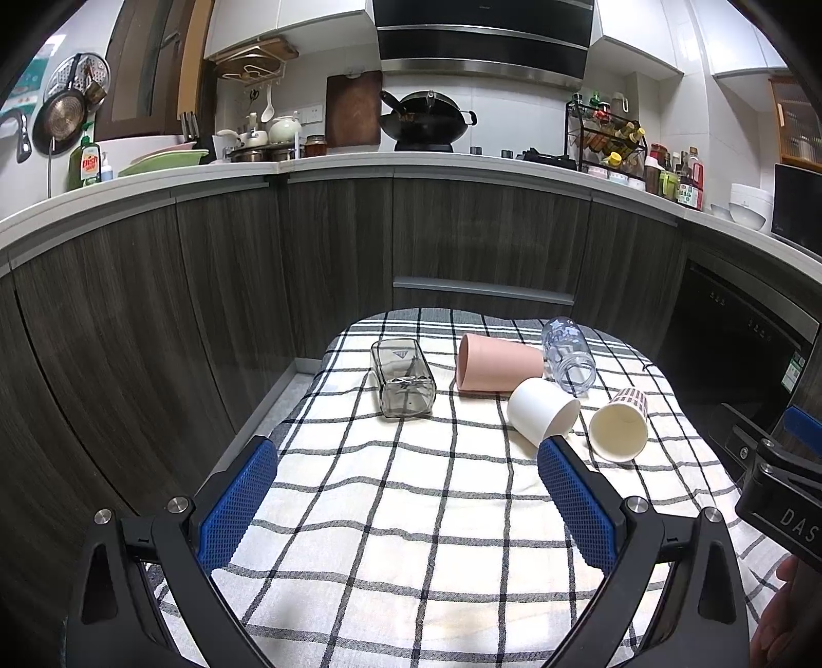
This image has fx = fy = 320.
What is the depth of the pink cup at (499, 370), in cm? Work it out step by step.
Physical size ≈ 6.6 cm
Edges: (499, 391), (500, 339)
Size in the image = sqrt((500 - 499)^2 + (391 - 339)^2) = 52 px
Depth = focal length * physical size / size in the image = 320 * 6.6 / 52 = 40.6 cm
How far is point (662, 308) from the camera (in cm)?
82.1
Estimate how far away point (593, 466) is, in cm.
28.6
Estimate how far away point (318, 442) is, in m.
0.319
